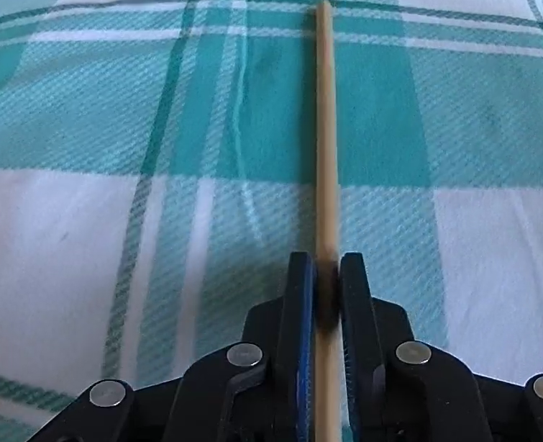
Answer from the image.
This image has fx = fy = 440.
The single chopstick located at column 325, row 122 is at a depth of 15.3 centimeters.
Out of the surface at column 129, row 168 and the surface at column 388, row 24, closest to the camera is the surface at column 129, row 168.
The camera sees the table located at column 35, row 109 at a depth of 16.2 centimeters.
